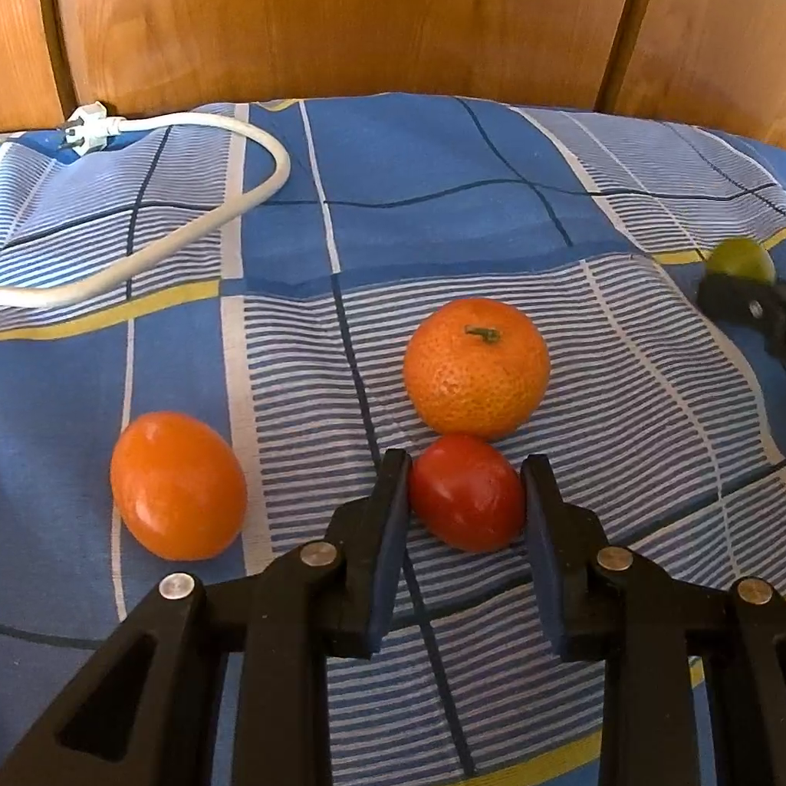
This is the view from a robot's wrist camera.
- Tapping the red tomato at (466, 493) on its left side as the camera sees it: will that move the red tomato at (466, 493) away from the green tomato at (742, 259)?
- No.
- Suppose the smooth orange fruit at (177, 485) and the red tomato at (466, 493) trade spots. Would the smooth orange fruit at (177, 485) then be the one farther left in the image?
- No.
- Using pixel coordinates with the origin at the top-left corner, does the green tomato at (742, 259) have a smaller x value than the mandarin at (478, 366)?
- No.
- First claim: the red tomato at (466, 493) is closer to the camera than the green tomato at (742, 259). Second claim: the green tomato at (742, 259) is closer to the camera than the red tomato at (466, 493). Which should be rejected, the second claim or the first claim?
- The second claim.
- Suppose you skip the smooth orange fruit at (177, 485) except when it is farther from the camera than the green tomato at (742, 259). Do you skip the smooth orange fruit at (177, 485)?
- Yes.
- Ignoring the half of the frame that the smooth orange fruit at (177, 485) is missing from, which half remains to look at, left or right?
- Left.
